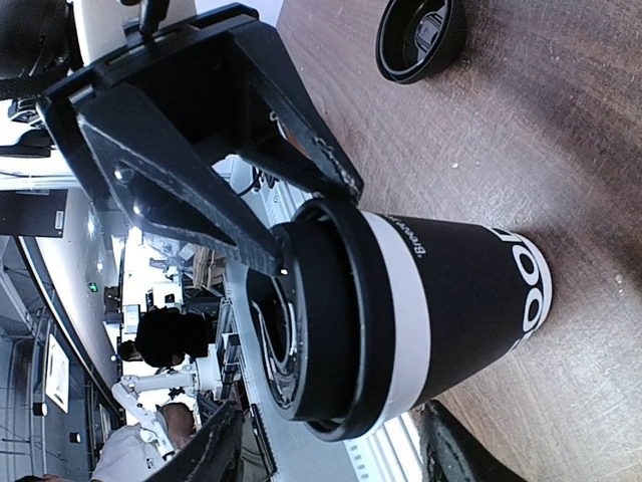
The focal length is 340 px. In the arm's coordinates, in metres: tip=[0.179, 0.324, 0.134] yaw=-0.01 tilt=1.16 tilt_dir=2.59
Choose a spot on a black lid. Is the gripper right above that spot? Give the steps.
Black lid: pixel (422, 32)
Spot straight below the gripper: (331, 420)
Error right in the picture ≈ -0.057 m (as if seen from straight overhead; perspective puts the point's pixel right of the landing spot)
Error up in the picture ≈ 0.210 m
Picture right, in the arm's axes = (cos(yaw), sin(yaw)) = (cos(-0.01), sin(-0.01)) = (1.000, -0.010)
Picture up, in the arm's axes = (-sin(yaw), cos(yaw)) = (0.010, 1.000)
Move = error right × picture right + error up × picture up = -0.057 × (1.000, -0.010) + 0.210 × (0.010, 1.000) = (-0.055, 0.211) m
Target = tip + move = (0.179, 0.324) + (-0.055, 0.211) = (0.124, 0.535) m
Distance to move = √((-0.055)² + 0.211²) = 0.218 m
Lined up (within 0.02 m)? 0.218 ≥ 0.02, so no
